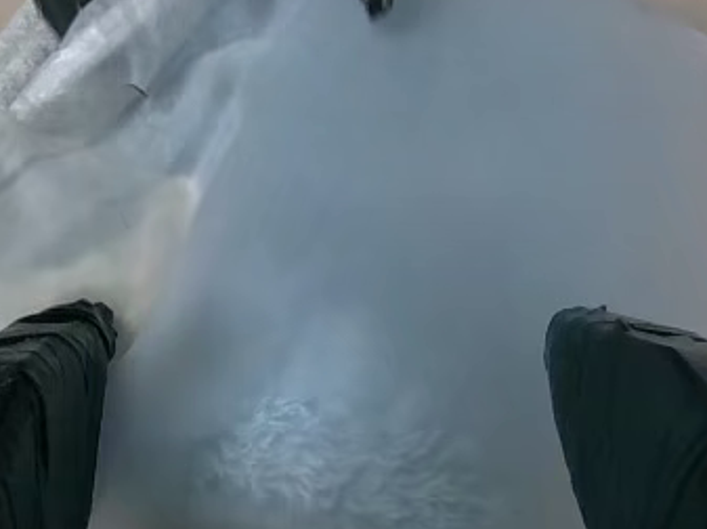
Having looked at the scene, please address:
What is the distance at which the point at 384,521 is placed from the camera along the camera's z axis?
0.091 meters

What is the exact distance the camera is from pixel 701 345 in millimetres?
82

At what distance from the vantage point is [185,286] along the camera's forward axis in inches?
4.25

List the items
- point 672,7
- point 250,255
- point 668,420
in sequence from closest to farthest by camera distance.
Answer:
point 668,420, point 250,255, point 672,7

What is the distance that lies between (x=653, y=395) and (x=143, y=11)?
0.281 ft

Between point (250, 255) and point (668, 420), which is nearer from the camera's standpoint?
point (668, 420)

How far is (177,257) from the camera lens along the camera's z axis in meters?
0.111

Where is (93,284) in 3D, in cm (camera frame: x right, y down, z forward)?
(-3.5, 0.3, 10.7)

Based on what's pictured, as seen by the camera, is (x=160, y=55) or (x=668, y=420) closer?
(x=668, y=420)

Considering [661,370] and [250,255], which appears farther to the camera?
[250,255]

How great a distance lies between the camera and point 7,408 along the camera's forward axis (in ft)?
0.221

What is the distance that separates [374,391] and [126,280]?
0.036 metres

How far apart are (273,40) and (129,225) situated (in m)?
0.040

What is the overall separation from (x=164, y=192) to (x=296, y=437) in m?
0.042

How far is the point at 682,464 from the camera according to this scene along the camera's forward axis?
0.243ft

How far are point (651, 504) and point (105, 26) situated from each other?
9.3 cm

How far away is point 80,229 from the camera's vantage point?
0.363 ft

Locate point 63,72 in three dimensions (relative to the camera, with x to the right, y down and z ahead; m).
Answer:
(-0.042, -0.028, 0.114)

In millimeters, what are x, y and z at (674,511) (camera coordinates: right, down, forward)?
(27, 21, 75)

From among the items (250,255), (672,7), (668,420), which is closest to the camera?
(668,420)

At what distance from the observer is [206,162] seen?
0.390ft

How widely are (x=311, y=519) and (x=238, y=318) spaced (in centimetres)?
2.8

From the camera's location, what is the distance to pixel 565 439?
0.095 m
